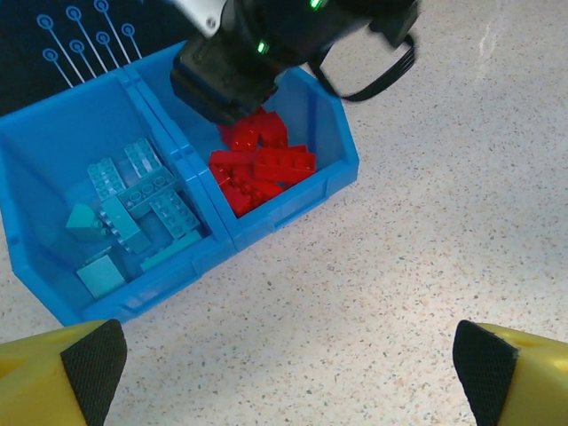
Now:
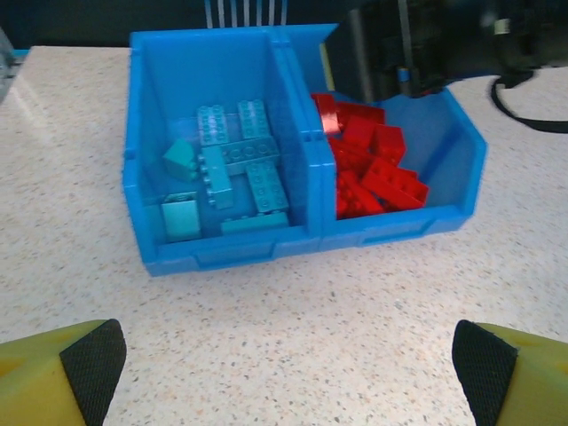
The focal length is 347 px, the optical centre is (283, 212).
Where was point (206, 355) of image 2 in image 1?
[171, 390]
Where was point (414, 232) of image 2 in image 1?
[319, 198]
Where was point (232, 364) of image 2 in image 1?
[199, 387]
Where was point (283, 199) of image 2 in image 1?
[193, 218]
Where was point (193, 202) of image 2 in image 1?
[107, 257]
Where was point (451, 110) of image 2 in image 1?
[301, 80]
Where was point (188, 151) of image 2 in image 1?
[88, 212]
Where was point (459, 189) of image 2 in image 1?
[337, 144]
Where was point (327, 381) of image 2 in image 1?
[289, 362]
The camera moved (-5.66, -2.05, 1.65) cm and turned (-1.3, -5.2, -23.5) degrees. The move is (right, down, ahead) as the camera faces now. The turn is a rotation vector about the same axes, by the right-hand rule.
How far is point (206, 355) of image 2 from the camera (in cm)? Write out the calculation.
Match in image 1: (171, 390)
Lens distortion: small
Corrected for the turn = (171, 390) rotated by (1.3, 5.2, 23.5) degrees = (148, 324)
Disparity in x = 148 - 206 = -58 px
Pixels from centre = 148 - 283 = -135 px
Depth = (focal length · move right - pixels from centre · move ahead) / disparity = (347 · (-5.66) - (-135) · 1.65) / (-58) = (-1964.02 - (-222.75)) / (-58) = -1741.27 / (-58) = 30.0 cm
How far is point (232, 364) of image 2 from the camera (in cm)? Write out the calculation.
Match in image 1: (199, 387)
Lens distortion: small
Corrected for the turn = (199, 387) rotated by (1.3, 5.2, 23.5) degrees = (173, 333)
Disparity in x = 173 - 232 = -59 px
Pixels from centre = 173 - 283 = -110 px
Depth = (focal length · move right - pixels from centre · move ahead) / disparity = (347 · (-5.66) - (-110) · 1.65) / (-59) = (-1964.02 - (-181.5)) / (-59) = -1782.52 / (-59) = 30.2 cm
